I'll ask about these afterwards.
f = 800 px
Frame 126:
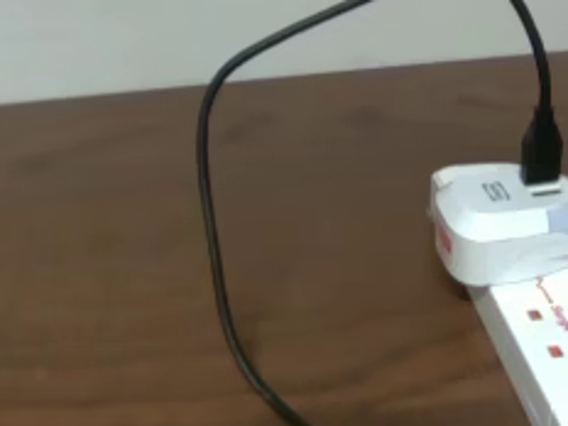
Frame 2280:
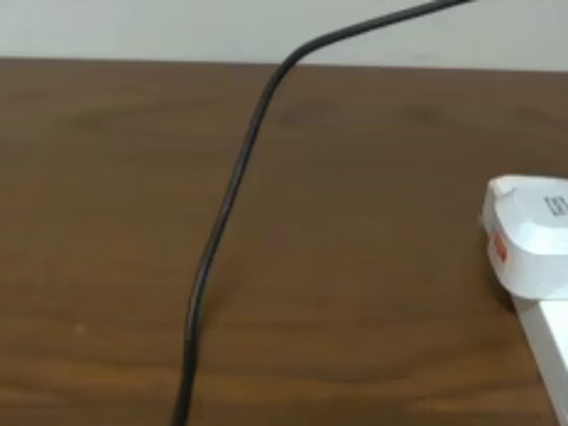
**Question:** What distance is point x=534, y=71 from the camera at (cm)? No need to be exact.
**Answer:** About 60 centimetres

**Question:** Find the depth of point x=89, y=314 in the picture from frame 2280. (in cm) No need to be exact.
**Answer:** About 37 centimetres

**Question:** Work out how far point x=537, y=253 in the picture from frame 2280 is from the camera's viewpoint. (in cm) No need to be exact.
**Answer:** About 33 centimetres

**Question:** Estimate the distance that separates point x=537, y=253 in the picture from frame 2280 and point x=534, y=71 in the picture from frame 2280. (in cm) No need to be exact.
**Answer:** About 31 centimetres

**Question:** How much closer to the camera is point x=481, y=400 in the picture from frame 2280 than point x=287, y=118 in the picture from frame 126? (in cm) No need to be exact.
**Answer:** 23 centimetres

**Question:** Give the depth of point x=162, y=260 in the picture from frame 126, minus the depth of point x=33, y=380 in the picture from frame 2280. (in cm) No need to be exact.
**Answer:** 9 centimetres

